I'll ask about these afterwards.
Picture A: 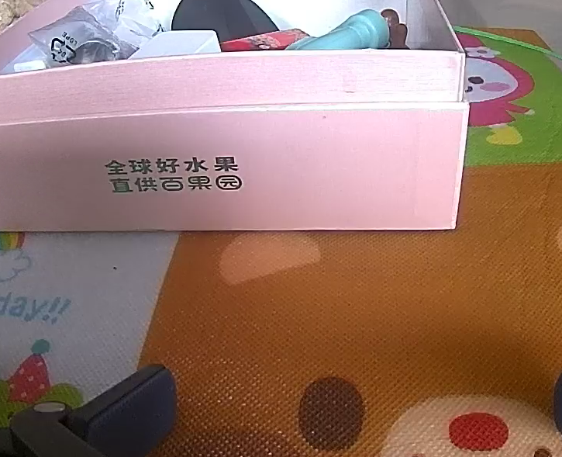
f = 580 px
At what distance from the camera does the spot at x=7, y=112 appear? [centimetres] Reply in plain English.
The z-distance from the camera to the spot at x=7, y=112 is 18.7 cm.
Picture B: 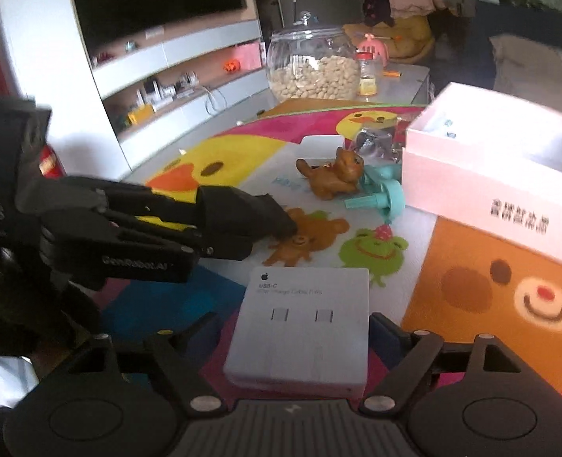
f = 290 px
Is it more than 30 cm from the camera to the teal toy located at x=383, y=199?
No
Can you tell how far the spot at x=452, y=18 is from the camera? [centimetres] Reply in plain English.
The estimated depth of the spot at x=452, y=18 from the camera is 233.5 cm.
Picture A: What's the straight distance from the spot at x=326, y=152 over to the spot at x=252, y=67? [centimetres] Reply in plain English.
The 3D distance between the spot at x=326, y=152 and the spot at x=252, y=67 comes to 3.6 cm.
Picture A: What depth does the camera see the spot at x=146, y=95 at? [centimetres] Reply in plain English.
The z-distance from the camera to the spot at x=146, y=95 is 17.9 cm.
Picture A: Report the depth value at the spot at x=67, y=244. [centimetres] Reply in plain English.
The spot at x=67, y=244 is at a depth of 21.3 cm.
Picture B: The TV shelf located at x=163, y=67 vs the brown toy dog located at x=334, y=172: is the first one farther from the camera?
Yes
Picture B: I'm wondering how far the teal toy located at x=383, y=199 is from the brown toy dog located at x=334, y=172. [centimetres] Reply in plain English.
In the real scene, the brown toy dog located at x=334, y=172 and the teal toy located at x=383, y=199 are separated by 5.3 cm, point to point.
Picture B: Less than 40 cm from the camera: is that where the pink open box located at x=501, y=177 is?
Yes
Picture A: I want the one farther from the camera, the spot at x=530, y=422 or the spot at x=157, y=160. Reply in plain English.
Comparing the spot at x=530, y=422 with the spot at x=157, y=160, the object at greater depth is the spot at x=157, y=160.
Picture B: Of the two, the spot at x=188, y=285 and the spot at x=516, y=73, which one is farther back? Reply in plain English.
Of the spot at x=188, y=285 and the spot at x=516, y=73, the more distant from the viewpoint is the spot at x=516, y=73.
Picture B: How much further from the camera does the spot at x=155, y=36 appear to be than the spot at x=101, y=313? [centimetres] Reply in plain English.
Relative to the spot at x=101, y=313, the spot at x=155, y=36 is further back by 151.7 cm.
